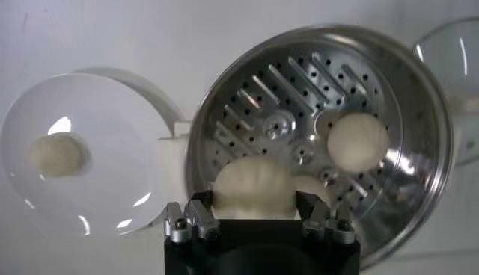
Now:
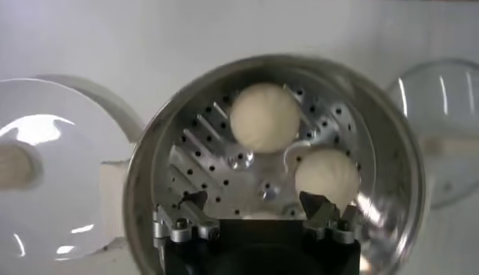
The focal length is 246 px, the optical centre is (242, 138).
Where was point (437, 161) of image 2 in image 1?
[459, 120]
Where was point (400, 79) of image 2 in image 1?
[419, 42]
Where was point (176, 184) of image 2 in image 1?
[219, 156]
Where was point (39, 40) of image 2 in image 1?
[75, 36]
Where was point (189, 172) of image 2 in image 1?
[231, 144]
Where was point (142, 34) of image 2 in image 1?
[168, 20]
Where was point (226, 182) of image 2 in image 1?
[264, 151]
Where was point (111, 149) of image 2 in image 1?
[149, 132]
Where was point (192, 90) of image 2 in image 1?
[238, 66]
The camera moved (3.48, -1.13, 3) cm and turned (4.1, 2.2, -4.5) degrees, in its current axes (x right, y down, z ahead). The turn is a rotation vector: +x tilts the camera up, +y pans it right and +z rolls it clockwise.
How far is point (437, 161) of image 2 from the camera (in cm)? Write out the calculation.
In image 1: (459, 120)
Lens distortion: small
Corrected for the turn = (459, 120) rotated by (-4.1, -2.2, 4.5) degrees = (443, 154)
Disparity in y = 154 - 161 = -7 px, too small to triangulate
Depth ≈ 47.8 cm
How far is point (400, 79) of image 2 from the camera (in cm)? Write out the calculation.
In image 1: (419, 42)
Lens distortion: small
Corrected for the turn = (419, 42) rotated by (-4.1, -2.2, 4.5) degrees = (407, 77)
Disparity in x = 407 - 400 = 7 px, too small to triangulate
Depth ≈ 44.1 cm
